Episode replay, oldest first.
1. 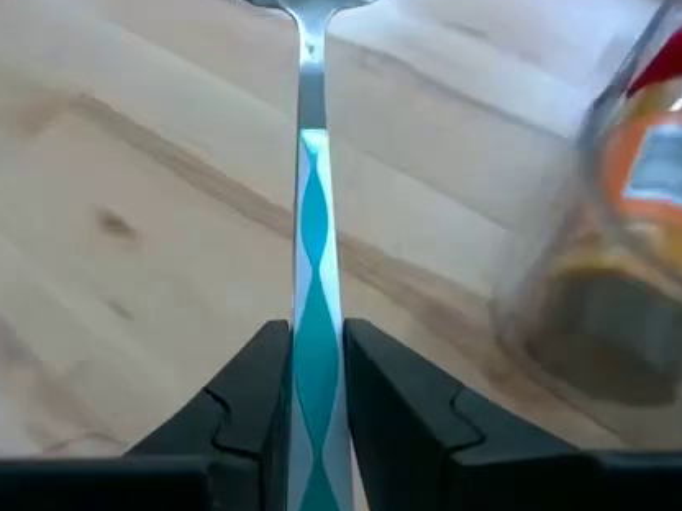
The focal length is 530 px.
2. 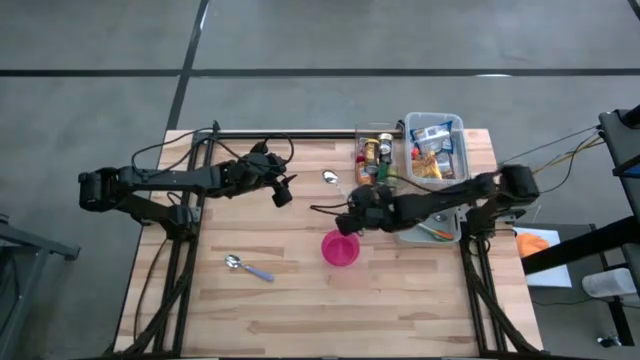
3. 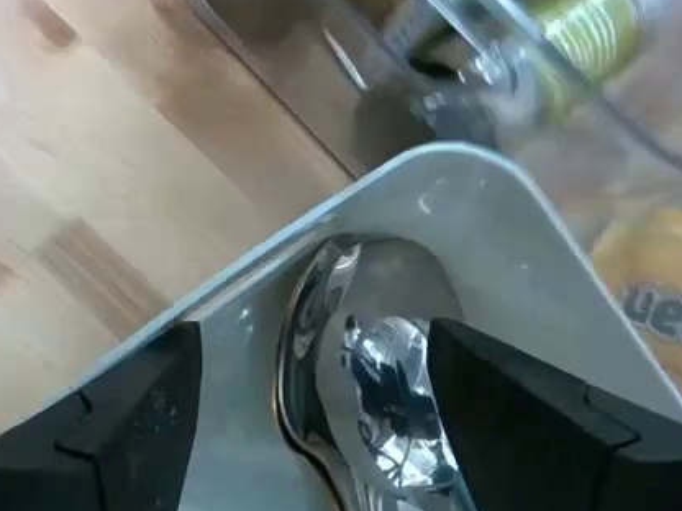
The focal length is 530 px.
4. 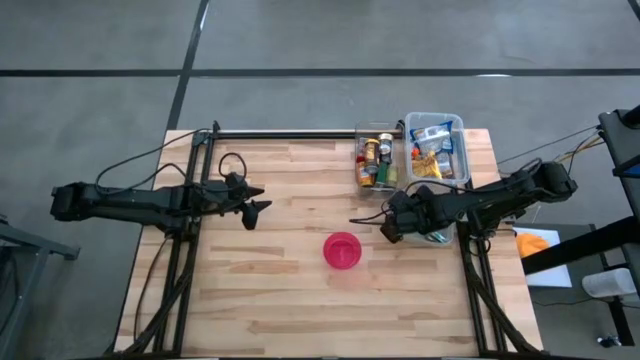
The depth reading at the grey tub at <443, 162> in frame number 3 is 4.6 in.
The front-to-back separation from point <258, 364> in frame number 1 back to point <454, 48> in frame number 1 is 7.6 in.
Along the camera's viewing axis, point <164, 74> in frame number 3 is 7.1 in out.
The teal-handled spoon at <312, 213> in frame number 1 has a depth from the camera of 4.6 in.
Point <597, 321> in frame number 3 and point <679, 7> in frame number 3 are 7.7 in apart.
